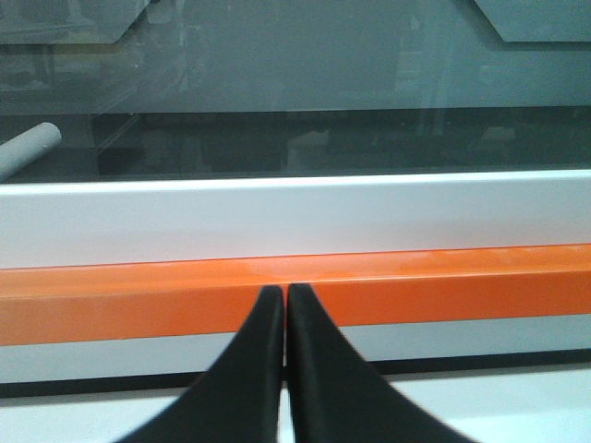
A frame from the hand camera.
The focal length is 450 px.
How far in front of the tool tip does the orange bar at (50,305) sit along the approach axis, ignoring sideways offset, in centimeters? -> around 5.6 centimeters
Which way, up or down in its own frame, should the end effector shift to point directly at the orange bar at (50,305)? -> down
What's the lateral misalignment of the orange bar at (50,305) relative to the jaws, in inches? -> left: 3.7 inches
